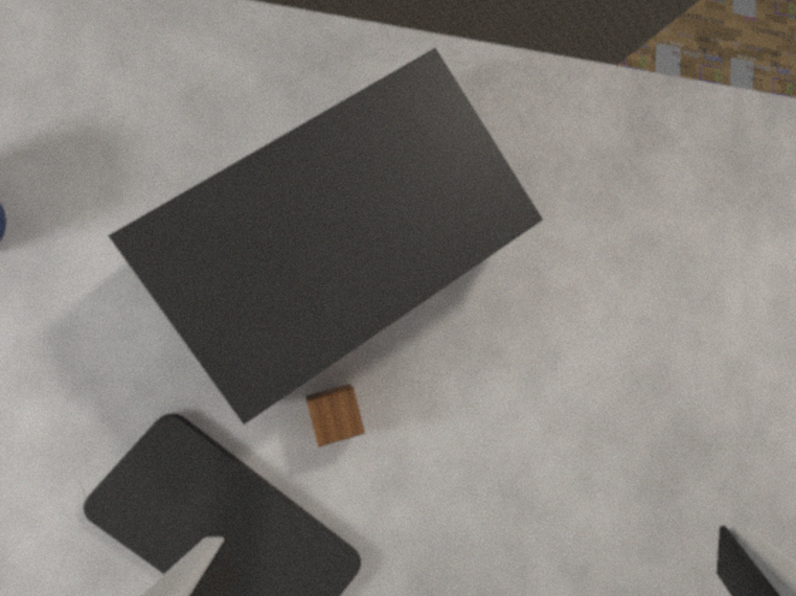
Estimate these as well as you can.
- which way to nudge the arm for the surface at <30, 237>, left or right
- left
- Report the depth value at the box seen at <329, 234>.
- 345 millimetres
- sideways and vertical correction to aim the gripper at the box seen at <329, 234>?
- 70 millimetres left, 34 millimetres up
